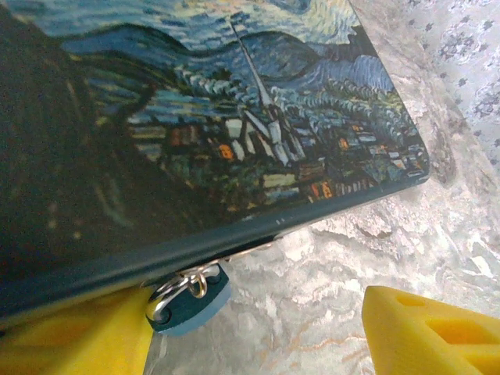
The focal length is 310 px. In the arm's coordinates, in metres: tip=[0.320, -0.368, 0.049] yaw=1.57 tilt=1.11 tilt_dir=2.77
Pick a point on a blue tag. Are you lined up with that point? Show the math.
Blue tag: pixel (206, 305)
Going straight down, the gripper lands at: (207, 316)
Offset right in the picture ≈ -0.017 m
Offset up in the picture ≈ -0.002 m
Picture right, in the arm's axes = (cos(yaw), sin(yaw)) = (cos(1.57), sin(1.57)) = (0.001, 1.000)
Picture up, in the arm's axes = (-sin(yaw), cos(yaw)) = (-1.000, 0.001)
Move = offset right · picture right + offset up · picture up = -0.017 · (0.001, 1.000) + (-0.002) · (-1.000, 0.001) = (0.002, -0.017) m
New position = tip + move = (0.320, -0.368) + (0.002, -0.017) = (0.322, -0.385) m
Length of the move = √(0.002² + (-0.017)²) = 0.017 m
Lined up (within 0.02 m)? 0.017 < 0.02, so yes
